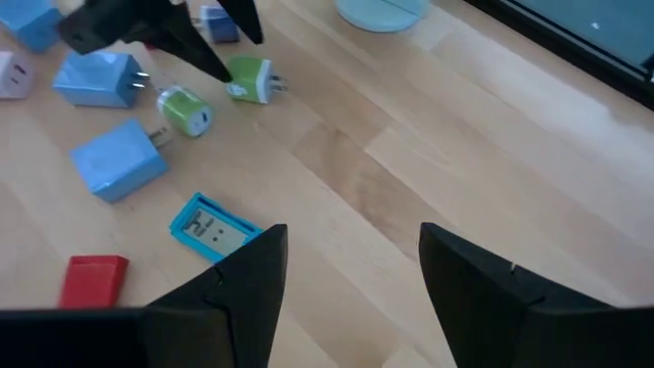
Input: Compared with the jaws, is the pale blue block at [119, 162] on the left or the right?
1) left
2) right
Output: 1
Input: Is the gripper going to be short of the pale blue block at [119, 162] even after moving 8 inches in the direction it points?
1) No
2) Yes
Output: 1
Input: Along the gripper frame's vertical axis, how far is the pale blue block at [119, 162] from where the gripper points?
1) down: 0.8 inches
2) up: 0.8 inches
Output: 1
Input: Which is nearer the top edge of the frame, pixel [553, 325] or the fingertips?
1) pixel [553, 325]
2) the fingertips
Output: 2
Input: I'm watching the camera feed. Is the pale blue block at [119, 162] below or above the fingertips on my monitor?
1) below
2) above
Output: 2
